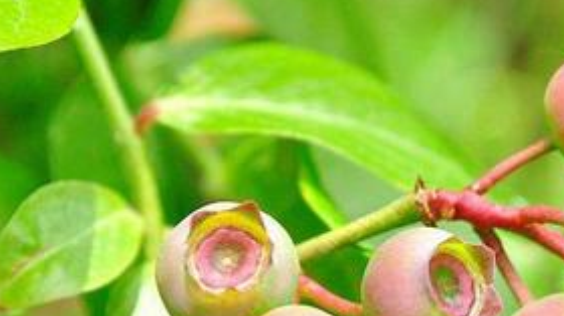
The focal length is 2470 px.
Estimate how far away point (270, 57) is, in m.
0.233
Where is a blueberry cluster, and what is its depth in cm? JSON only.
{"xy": [448, 308], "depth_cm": 18.0}
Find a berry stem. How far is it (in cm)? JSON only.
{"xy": [482, 210], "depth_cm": 18.9}
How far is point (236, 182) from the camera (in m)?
0.237
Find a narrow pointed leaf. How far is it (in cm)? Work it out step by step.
Position in the image: (309, 111)
Endpoints: (184, 79), (458, 155)
Size in pixels = √((458 − 184)² + (155 − 79)²) = 284 px
Physical size ≈ 2.6 cm
Depth = focal length × physical size ÷ size in pixels = 2470 × 2.6 ÷ 284 = 22.6 cm
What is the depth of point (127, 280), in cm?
20.7
